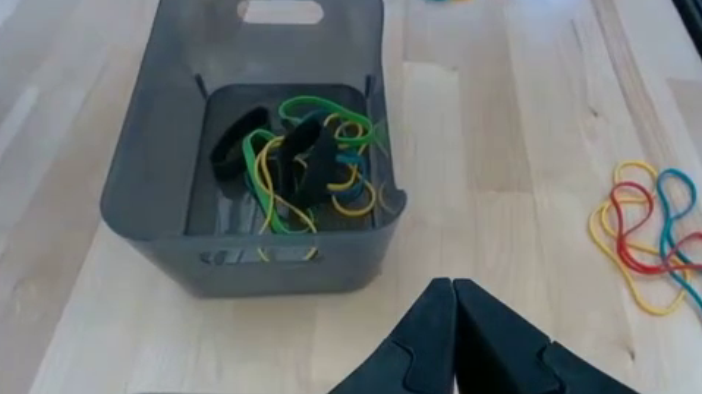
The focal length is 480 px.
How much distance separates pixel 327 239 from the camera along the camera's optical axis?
0.214 meters

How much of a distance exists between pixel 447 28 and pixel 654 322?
0.295 meters

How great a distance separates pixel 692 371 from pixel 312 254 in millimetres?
229

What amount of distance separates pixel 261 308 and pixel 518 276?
156 millimetres

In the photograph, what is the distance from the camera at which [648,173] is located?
1.105 feet

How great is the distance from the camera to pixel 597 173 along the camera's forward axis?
0.336m

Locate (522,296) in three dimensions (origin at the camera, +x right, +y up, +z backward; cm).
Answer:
(10.5, -6.1, -27.9)

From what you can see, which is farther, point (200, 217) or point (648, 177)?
point (648, 177)

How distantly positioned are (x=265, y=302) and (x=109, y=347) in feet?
0.276

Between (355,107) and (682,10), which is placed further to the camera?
(682,10)

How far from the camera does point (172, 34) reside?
31.5cm

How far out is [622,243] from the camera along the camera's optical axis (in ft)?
0.987

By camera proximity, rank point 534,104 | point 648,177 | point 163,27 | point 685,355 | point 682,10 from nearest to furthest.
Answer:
point 685,355 < point 163,27 < point 648,177 < point 534,104 < point 682,10

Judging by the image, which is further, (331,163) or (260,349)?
(331,163)

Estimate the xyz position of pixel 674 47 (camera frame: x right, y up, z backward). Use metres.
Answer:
(0.305, 0.141, -0.425)

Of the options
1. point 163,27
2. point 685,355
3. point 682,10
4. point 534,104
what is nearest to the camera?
point 685,355

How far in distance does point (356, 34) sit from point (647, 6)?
12.96 inches

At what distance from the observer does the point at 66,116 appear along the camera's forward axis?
358 mm

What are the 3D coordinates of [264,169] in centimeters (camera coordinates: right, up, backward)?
(-5.4, 1.7, -30.6)

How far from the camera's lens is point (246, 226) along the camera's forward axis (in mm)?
305

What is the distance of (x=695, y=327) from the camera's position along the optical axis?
26.8 centimetres

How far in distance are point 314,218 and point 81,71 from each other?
0.751 feet

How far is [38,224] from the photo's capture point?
0.305m
